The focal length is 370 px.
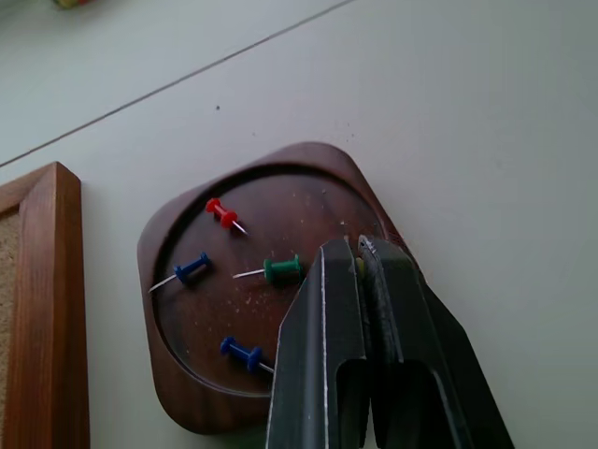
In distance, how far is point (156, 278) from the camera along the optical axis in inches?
5.87

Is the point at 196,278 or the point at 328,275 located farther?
the point at 196,278

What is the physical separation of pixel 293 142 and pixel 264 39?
88 mm

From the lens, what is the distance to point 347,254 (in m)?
0.08

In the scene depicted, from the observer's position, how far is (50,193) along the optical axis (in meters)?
0.18

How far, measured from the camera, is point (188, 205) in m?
0.16

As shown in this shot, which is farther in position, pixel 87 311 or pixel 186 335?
pixel 87 311

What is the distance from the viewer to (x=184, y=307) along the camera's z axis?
0.14 m

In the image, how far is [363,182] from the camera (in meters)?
0.15

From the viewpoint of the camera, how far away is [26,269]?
16.3 centimetres

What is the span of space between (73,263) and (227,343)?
0.09 m

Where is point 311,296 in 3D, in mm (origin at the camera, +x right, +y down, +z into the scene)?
(3, 14, 69)

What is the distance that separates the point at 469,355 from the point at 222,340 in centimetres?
9.4

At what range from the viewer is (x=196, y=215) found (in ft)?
0.53

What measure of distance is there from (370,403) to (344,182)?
0.10 m

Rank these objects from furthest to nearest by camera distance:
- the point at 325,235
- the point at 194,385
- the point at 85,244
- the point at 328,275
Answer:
1. the point at 85,244
2. the point at 325,235
3. the point at 194,385
4. the point at 328,275

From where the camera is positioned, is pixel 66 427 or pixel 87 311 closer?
pixel 66 427

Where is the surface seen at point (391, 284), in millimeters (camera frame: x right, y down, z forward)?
(18, 11, 67)

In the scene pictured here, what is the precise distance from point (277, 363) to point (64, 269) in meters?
0.14

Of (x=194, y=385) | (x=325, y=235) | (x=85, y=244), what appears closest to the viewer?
(x=194, y=385)

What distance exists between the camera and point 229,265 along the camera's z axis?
0.15 m

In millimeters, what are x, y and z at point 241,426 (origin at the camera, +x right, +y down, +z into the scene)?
(-17, 65, 116)

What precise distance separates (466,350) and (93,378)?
0.14 m
